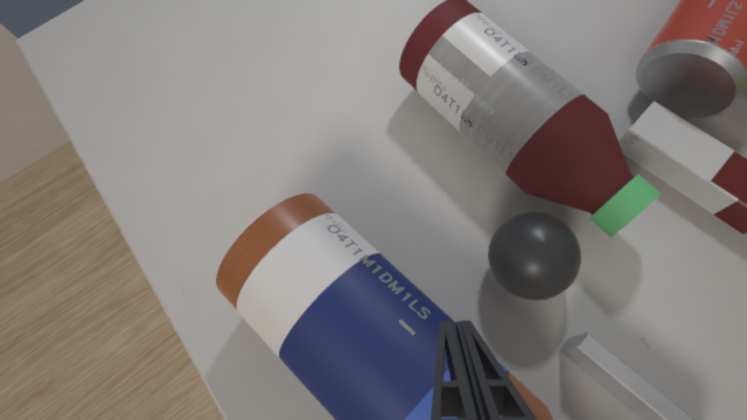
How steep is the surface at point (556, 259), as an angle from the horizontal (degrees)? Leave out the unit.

23

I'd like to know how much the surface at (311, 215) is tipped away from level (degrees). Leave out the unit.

41

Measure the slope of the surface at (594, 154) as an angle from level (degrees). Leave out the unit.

28

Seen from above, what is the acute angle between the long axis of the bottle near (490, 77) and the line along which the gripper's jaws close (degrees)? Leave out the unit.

52

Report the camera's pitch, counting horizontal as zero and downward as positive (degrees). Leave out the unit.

69

